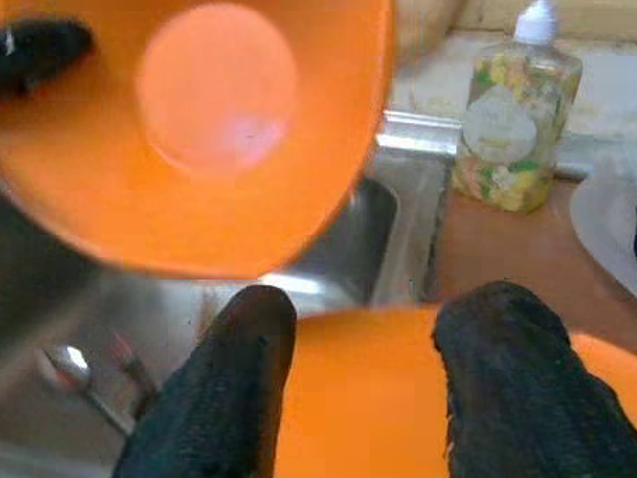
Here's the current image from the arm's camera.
Measured from the camera, is the spot at (462, 270) farther than the spot at (206, 235)? (yes/no) Yes
Measured from the camera, is the spot at (587, 428) farther than the spot at (611, 299)? (yes/no) No
What distance is the spot at (200, 229) from the camera at (millimetres)? Just the number. 263
Give me the range from the camera to the spot at (291, 99). Measure in millimetres. Just the number. 296
Estimate the camera's range to the spot at (175, 206). Measure in millimetres. Just the number. 279
What's the length of the vector from the spot at (611, 299) to the spot at (175, 206) (millimetres)? Just the number. 276
What's the length of the vector from the spot at (462, 270) to the spot at (587, 428) (millimetres)? Just the number. 336
